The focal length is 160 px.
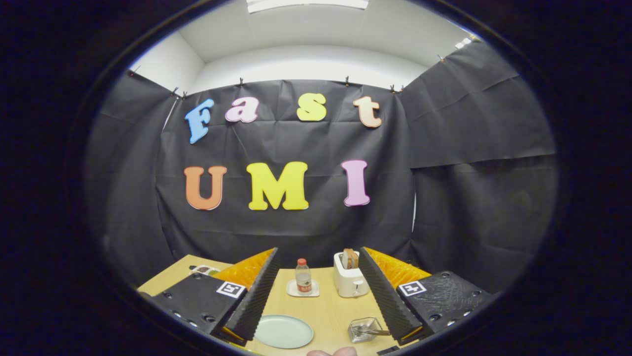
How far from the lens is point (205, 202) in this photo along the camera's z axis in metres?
0.793

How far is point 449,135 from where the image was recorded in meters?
0.554

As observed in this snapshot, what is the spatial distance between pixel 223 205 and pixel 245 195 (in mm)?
165

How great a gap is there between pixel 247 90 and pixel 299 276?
4.297 ft

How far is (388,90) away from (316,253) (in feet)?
4.691

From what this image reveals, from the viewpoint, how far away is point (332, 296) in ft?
1.516

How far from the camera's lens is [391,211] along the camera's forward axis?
2.853 ft

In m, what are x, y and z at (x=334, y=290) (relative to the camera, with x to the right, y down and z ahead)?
(0.073, 0.542, 0.501)

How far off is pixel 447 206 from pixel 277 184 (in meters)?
0.927

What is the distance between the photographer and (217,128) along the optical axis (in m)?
0.863

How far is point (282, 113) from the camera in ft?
3.031

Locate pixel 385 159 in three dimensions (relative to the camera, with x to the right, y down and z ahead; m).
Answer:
(0.429, -0.130, 0.917)

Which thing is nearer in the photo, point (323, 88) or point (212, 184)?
point (212, 184)

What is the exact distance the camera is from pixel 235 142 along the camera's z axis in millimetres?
868

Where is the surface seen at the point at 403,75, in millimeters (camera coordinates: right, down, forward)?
(838, -1157, 1046)

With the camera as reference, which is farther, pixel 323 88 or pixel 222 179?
pixel 323 88

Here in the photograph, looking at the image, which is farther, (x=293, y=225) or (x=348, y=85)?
(x=348, y=85)

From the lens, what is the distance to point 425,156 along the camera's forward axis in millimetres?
766

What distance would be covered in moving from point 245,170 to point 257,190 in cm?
15.1

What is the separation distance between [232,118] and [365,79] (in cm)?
107.7

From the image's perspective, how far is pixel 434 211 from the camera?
67.6 cm
